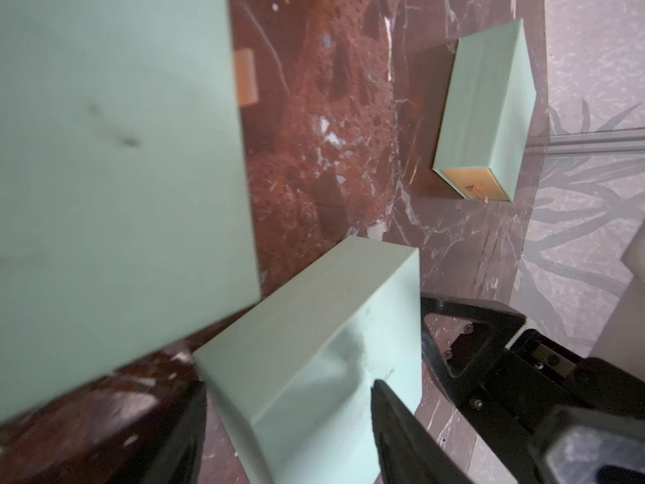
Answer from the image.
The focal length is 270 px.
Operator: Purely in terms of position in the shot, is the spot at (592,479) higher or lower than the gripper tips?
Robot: lower
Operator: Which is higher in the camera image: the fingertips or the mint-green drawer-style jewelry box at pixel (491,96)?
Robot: the mint-green drawer-style jewelry box at pixel (491,96)
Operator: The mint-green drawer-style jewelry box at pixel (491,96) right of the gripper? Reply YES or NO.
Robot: YES
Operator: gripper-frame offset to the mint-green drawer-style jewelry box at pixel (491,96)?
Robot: right by 134mm, up by 87mm and forward by 135mm
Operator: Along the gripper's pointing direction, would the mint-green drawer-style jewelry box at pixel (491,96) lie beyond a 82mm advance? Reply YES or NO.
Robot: YES
